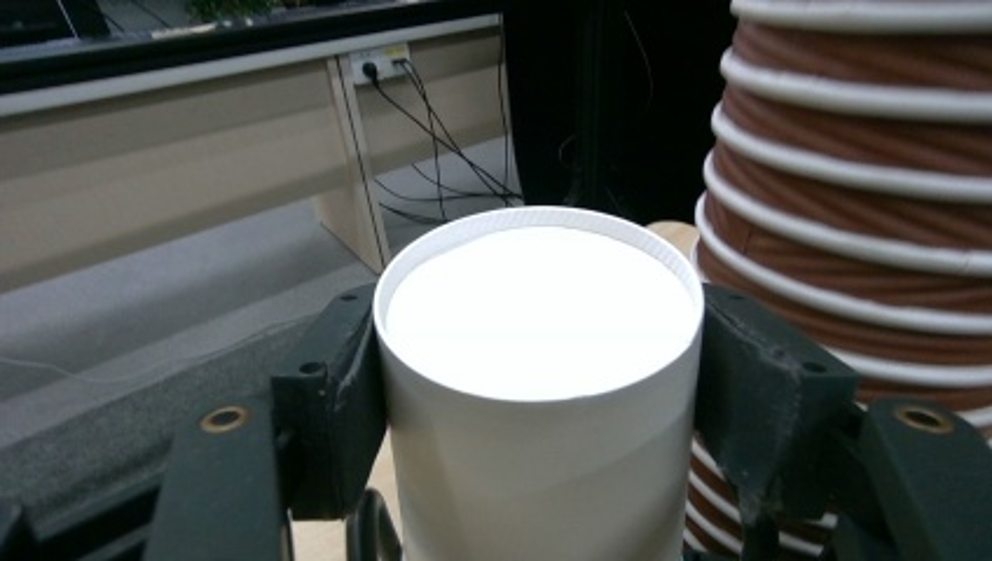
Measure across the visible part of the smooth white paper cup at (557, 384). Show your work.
True size ≈ 4.9 cm
Edges: (387, 384), (693, 384)
Size in the image = 693 - 387 = 306 px
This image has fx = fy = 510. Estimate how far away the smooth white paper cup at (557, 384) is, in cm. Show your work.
Depth = focal length * true size / size in the image = 510 * 4.9 / 306 = 8.2 cm
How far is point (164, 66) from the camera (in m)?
0.713
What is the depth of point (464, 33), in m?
1.440
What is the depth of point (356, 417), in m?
0.079
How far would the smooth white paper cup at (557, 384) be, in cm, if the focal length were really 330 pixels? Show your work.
Depth = focal length * true size / size in the image = 330 * 4.9 / 306 = 5.3 cm
